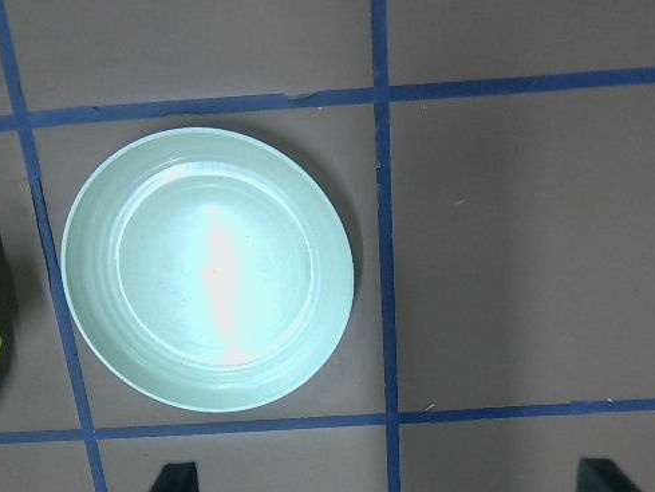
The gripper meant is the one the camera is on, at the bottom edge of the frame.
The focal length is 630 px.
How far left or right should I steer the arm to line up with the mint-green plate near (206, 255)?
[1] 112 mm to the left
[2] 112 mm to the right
1

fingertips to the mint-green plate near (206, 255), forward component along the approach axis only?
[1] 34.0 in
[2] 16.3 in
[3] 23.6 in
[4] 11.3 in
4

